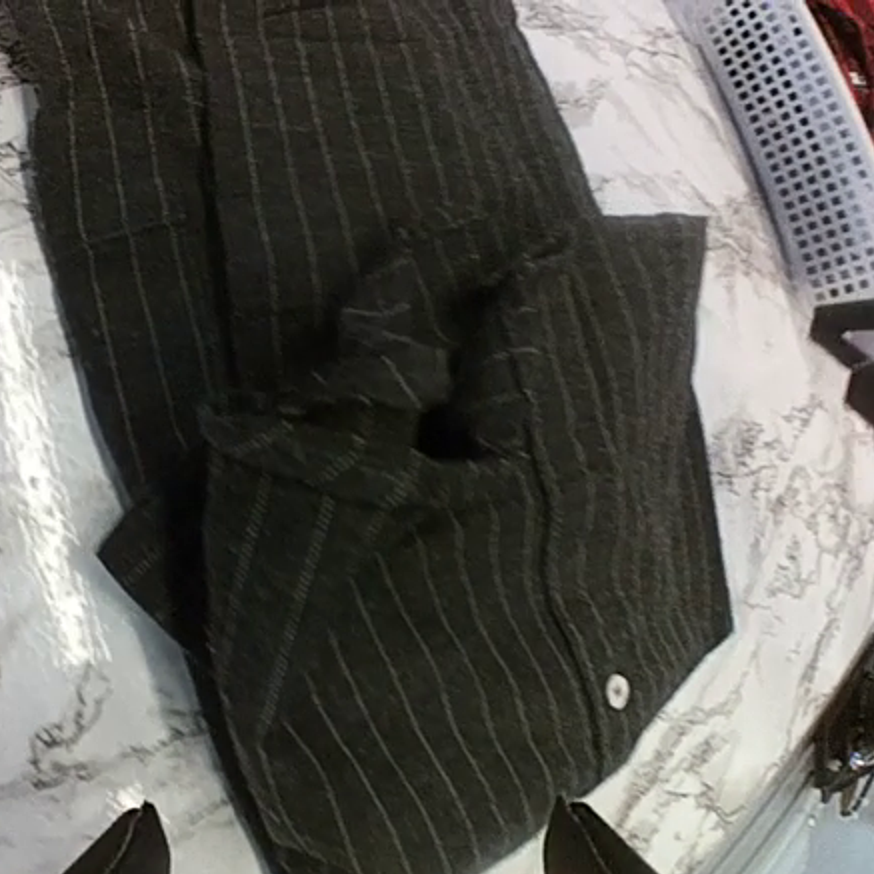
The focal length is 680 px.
(1) If you guide a person sharing the camera's view toward the white button at [615, 689] by clock directions, with 12 straight ahead, is it closer to 9 o'clock or 3 o'clock?
Solution: 3 o'clock
(2) If the gripper was sweeping rightward in the camera view to line up with the white button at [615, 689] and stopped now, which describes its error, overshot or stopped short?
Solution: stopped short
